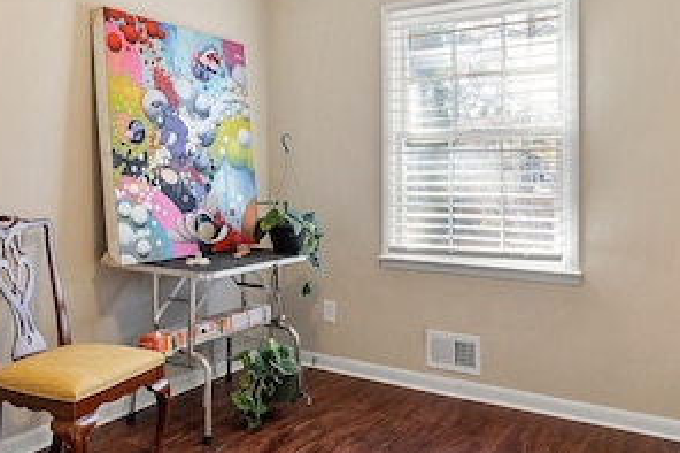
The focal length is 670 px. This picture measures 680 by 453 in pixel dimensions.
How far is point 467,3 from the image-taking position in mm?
3394

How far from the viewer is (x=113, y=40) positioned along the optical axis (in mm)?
2918

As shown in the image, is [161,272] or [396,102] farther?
[396,102]

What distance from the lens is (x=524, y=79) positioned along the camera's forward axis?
330cm

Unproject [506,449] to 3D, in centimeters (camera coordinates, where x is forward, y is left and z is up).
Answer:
(296, -69, -93)

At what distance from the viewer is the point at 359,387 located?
146 inches

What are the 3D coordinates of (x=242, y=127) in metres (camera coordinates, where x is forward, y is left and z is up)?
(3.69, 0.56, 0.56)

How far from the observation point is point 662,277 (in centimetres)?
307

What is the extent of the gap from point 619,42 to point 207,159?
2.05 metres

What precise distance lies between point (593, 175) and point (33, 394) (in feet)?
8.31

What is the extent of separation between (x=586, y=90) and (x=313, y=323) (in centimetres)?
198

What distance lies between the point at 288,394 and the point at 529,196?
154cm

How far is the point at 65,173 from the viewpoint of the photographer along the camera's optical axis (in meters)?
2.84

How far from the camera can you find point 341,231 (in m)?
3.88

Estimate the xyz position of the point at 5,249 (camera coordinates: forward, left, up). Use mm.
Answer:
(2458, 1273, -83)

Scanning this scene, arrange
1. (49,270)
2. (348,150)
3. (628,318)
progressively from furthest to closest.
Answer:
(348,150) > (628,318) > (49,270)

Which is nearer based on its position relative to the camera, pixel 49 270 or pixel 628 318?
pixel 49 270

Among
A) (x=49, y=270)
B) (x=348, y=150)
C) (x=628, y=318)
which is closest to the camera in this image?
(x=49, y=270)

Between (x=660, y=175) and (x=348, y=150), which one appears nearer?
(x=660, y=175)

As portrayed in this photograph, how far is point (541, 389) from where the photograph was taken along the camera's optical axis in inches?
133

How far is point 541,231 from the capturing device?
10.9 ft

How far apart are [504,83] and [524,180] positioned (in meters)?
0.49

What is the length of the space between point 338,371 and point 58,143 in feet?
6.72
